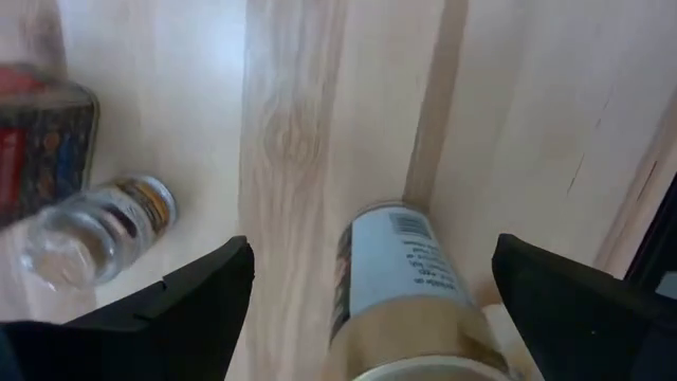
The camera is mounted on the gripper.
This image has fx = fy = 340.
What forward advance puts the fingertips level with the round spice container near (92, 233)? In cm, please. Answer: 4.0
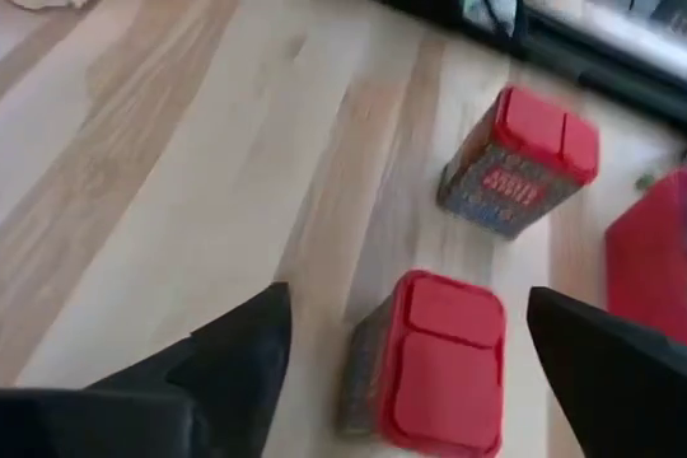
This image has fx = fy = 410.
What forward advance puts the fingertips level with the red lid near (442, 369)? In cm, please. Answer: 2.9
